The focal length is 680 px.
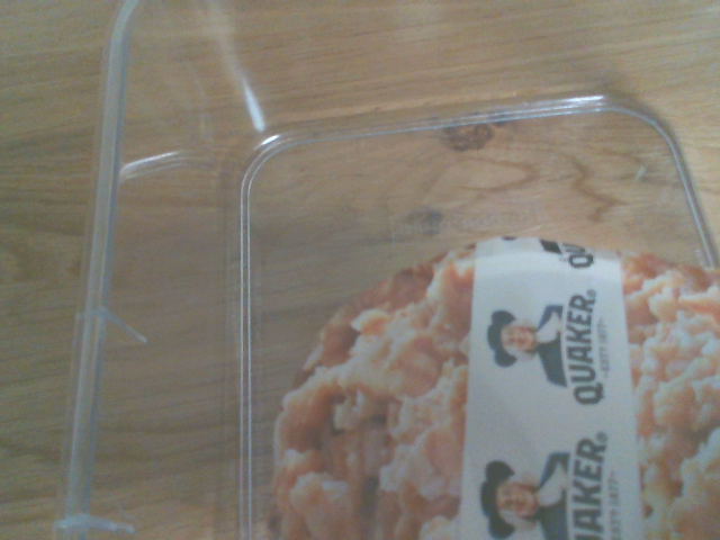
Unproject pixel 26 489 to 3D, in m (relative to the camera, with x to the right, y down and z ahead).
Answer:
(-0.109, 0.074, 0.225)

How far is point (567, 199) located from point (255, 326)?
0.125 metres

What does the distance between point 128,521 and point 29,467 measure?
0.040m

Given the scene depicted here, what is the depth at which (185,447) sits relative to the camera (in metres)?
0.228

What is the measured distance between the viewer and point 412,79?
0.286 m

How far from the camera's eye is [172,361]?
0.240m

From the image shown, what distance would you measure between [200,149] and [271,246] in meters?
0.054

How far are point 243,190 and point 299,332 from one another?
0.064m

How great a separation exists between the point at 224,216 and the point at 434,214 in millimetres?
81

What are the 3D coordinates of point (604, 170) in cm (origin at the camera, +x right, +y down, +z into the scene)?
(9.3, -3.6, 26.3)

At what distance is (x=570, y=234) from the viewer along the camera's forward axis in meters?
0.252

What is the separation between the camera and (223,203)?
0.266 metres

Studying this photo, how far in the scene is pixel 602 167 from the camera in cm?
26.3

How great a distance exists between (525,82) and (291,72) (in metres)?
0.098

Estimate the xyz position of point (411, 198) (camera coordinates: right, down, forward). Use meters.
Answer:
(0.019, -0.025, 0.263)

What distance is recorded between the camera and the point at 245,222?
0.262 m

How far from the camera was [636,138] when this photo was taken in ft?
0.878

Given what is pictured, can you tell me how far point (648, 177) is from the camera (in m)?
0.260
